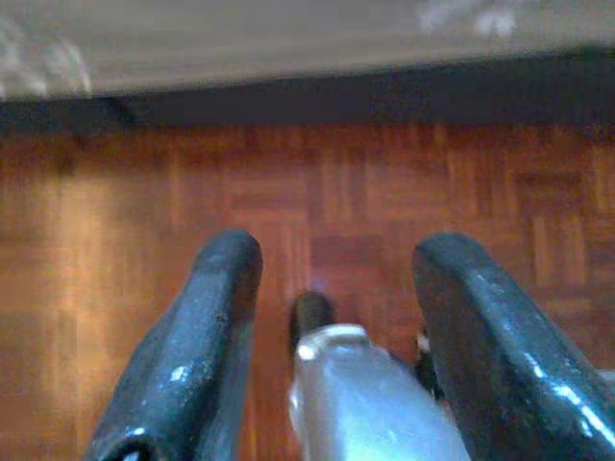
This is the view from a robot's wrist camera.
Question: Give me the range from the camera to the spot at pixel (150, 36). Reply in plain English.
Answer: That's 346 millimeters.

Question: Is the spot at pixel (272, 60) further back in the scene than the spot at pixel (321, 219)?
Answer: no

Question: how much deeper in the frame is the spot at pixel (50, 242) than the spot at pixel (507, 295)
Reply in plain English.
Answer: My estimate is 547 millimeters.

Question: How much is the distance from the spot at pixel (36, 204) to the spot at pixel (321, 219)? Reply in plain English.
Answer: About 459 millimeters apart.

